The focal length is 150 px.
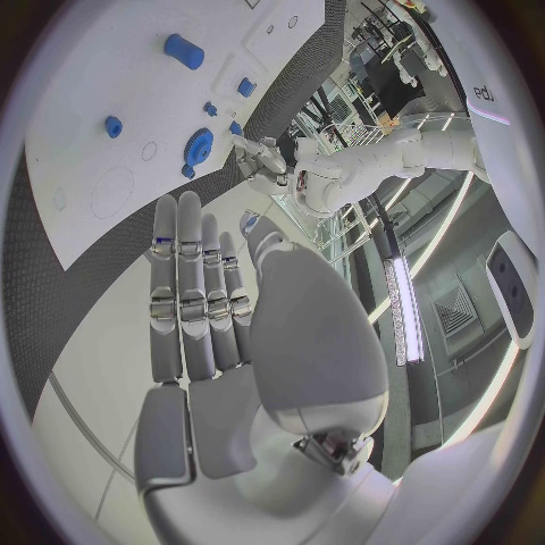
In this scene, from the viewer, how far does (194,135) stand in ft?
0.65

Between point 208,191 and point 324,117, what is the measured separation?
2.250 feet

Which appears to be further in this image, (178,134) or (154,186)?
(154,186)

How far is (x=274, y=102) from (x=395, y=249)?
0.68 metres

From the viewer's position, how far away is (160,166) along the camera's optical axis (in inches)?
7.17

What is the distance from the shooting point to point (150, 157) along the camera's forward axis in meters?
0.15

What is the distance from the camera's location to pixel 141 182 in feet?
0.54

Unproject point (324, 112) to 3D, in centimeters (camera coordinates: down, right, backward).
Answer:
(-68.0, 30.0, -61.3)

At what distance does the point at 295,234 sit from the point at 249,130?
1.14 meters

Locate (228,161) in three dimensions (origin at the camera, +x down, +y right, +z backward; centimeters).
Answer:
(-26.6, -11.6, -40.5)

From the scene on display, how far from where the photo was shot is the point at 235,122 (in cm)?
26.3

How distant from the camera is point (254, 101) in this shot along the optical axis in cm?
25.5

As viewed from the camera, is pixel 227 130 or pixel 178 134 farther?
pixel 227 130

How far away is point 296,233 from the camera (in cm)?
145.0

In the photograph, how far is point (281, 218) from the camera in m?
1.43

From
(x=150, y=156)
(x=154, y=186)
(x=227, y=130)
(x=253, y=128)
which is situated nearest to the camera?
(x=150, y=156)

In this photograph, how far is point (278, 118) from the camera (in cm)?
43.8

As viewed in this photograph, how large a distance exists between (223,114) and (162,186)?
152 millimetres

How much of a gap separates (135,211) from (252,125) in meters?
0.34

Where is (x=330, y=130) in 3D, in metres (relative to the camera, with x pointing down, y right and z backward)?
(-0.605, 0.335, -0.636)

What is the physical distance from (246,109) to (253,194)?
1.09m

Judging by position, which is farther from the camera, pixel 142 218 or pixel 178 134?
pixel 142 218

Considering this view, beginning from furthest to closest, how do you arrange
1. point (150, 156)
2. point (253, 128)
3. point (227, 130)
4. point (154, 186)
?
point (253, 128)
point (227, 130)
point (154, 186)
point (150, 156)
